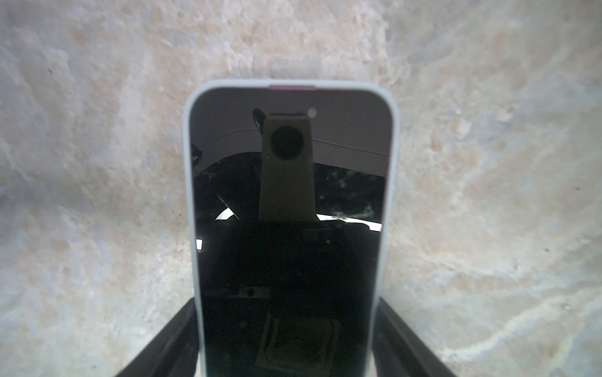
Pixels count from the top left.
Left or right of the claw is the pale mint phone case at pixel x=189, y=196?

Left.

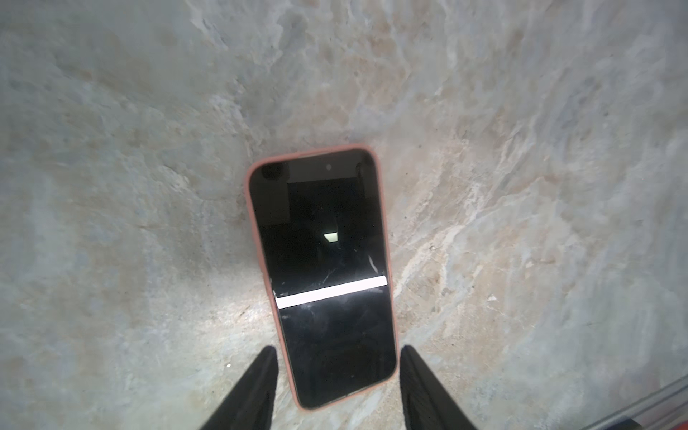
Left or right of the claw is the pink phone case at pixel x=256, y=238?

Left.

